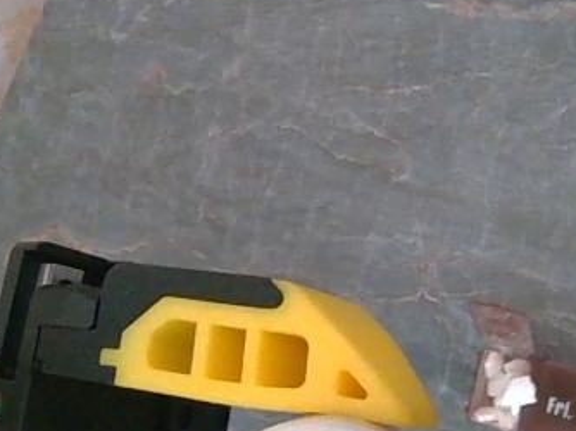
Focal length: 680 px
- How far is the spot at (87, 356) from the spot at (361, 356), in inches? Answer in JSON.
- {"answer_in": 2.3}
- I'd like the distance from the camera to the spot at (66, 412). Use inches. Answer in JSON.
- {"answer_in": 6.1}
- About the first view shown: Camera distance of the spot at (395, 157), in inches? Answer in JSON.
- {"answer_in": 15.5}
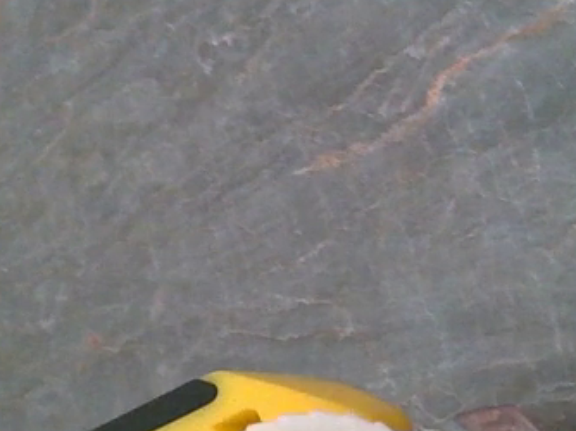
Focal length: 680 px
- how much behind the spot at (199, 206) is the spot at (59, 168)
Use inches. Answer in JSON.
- {"answer_in": 3.9}
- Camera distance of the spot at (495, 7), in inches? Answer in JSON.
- {"answer_in": 14.1}
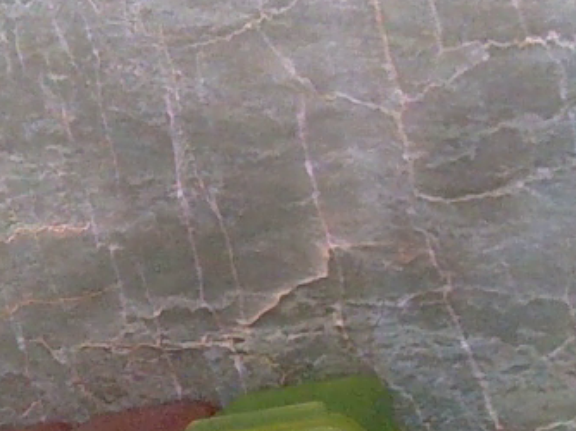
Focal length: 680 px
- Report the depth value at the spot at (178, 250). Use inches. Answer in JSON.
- {"answer_in": 4.3}
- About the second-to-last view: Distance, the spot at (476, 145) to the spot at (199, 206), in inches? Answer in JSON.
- {"answer_in": 7.8}
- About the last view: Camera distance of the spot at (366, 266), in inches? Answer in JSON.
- {"answer_in": 3.9}
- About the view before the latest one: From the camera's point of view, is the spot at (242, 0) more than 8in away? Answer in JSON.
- {"answer": true}
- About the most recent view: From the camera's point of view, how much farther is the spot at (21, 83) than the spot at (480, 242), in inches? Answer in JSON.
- {"answer_in": 0.8}
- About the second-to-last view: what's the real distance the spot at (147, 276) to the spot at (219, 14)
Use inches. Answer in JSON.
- {"answer_in": 7.6}
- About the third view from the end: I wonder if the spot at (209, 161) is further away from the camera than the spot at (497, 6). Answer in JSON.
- {"answer": true}
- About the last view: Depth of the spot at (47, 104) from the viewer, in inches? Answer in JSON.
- {"answer_in": 4.5}
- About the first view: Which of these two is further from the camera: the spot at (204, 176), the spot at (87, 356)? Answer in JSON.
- {"answer": "spot at (204, 176)"}
